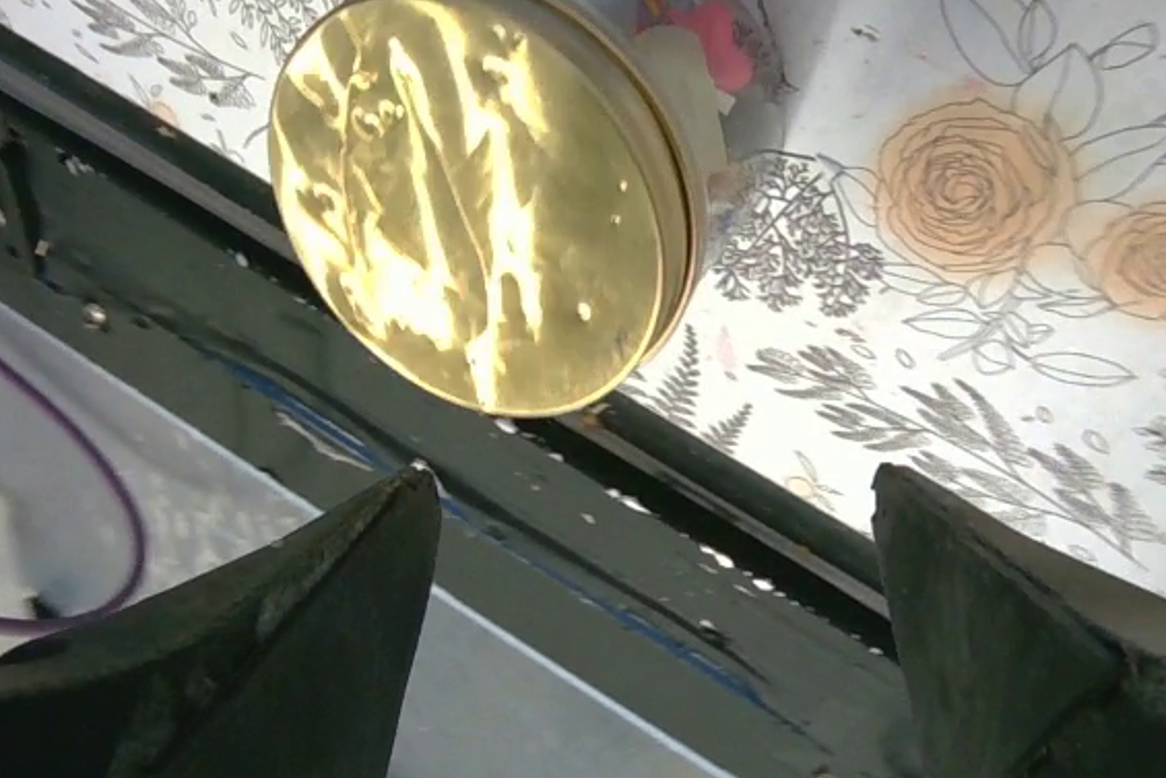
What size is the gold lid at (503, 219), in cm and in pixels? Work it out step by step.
Real size ≈ 7.9 cm
Edges: (352, 1), (618, 384)
Apparent size = √((618 − 352)² + (384 − 1)²) = 466 px
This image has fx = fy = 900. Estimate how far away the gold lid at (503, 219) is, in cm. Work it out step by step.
Distance from the camera = focal length × real size / apparent size = 900 × 7.9 / 466 = 15.3 cm
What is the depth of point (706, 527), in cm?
29.7
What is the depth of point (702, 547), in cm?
29.4
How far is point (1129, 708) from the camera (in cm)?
6.6
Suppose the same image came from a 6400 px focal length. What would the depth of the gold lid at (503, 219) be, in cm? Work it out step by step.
Distance from the camera = focal length × real size / apparent size = 6400 × 7.9 / 466 = 108.5 cm
